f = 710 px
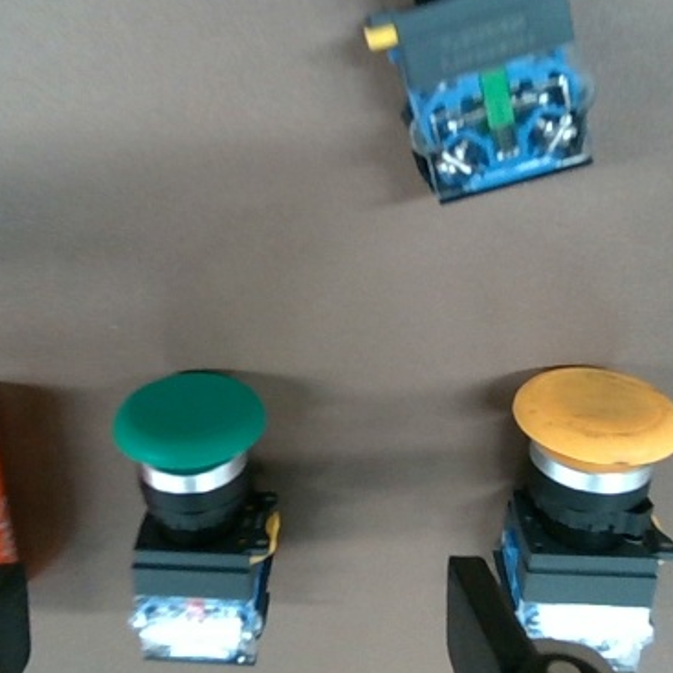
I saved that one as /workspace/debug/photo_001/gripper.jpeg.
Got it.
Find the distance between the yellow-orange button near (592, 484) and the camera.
0.167 metres

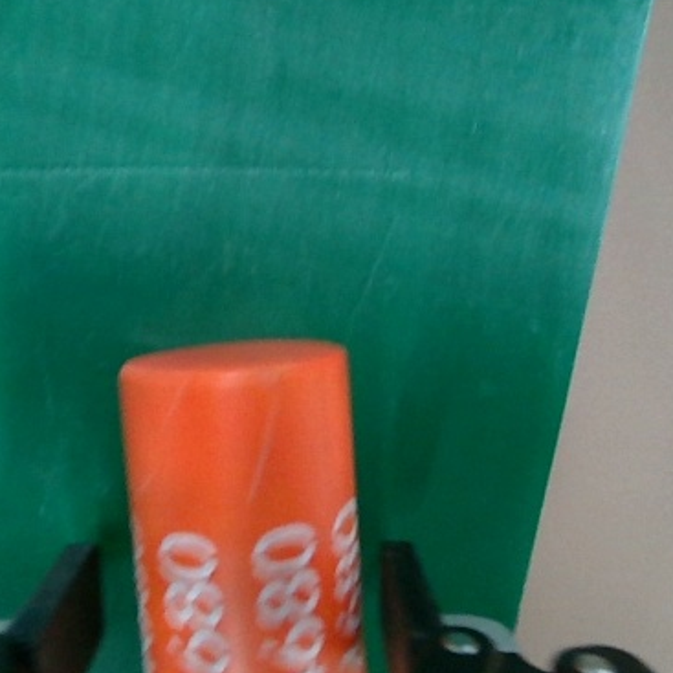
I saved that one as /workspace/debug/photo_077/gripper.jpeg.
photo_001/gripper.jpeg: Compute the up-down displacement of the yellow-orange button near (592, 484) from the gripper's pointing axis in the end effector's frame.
up 0.020 metres

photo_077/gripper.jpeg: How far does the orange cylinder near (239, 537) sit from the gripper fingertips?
0.051 metres

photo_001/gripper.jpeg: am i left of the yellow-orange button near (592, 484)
yes

